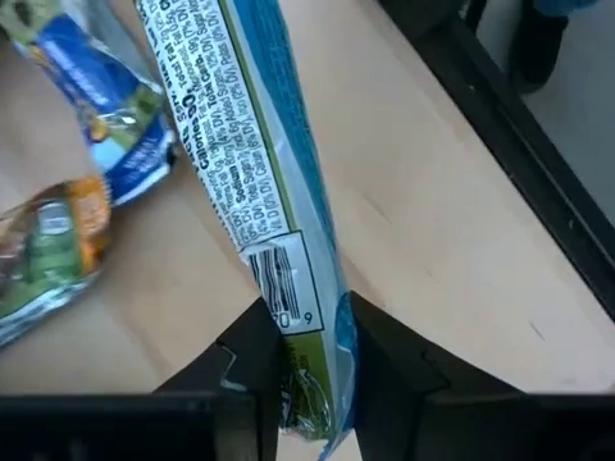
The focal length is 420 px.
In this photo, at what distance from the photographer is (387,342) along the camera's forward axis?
75mm

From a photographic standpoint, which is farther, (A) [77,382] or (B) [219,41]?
(A) [77,382]

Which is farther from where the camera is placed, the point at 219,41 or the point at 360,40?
the point at 360,40

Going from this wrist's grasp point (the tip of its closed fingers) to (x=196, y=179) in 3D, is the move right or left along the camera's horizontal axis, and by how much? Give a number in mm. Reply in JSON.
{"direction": "left", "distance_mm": 39}

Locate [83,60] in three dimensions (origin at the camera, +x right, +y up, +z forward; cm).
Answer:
(-6.2, 4.7, 10.9)

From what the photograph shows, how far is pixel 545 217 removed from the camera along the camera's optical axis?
0.16 meters

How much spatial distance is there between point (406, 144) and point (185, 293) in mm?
93

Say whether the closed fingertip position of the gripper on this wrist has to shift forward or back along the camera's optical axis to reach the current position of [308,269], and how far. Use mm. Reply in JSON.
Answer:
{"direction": "back", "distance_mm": 29}

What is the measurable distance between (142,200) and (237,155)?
72mm

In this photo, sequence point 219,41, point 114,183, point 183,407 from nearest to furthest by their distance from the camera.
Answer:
point 183,407
point 219,41
point 114,183

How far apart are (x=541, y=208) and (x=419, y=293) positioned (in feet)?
0.18

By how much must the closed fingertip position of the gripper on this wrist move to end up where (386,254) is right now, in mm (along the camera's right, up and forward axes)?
(27, 12, 39)

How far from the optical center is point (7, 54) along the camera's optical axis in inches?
5.16

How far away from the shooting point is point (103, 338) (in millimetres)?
135

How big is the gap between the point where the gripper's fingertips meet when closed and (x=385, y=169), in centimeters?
6.2

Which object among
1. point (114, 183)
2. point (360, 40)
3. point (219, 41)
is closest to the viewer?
point (219, 41)

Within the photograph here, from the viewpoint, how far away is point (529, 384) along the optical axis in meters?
0.15

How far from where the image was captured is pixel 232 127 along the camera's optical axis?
7.9 centimetres

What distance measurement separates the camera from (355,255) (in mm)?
147

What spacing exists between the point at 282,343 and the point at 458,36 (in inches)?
5.01

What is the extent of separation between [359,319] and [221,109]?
1.96 inches

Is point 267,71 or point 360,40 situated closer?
point 267,71

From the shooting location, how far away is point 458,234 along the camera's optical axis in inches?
5.99

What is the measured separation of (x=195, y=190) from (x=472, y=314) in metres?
0.11

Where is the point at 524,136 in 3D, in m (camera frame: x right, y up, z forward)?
(0.078, 0.034, 0.156)

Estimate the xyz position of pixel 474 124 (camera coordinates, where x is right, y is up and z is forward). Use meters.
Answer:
(0.059, 0.038, 0.153)

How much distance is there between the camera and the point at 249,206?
8.1 centimetres
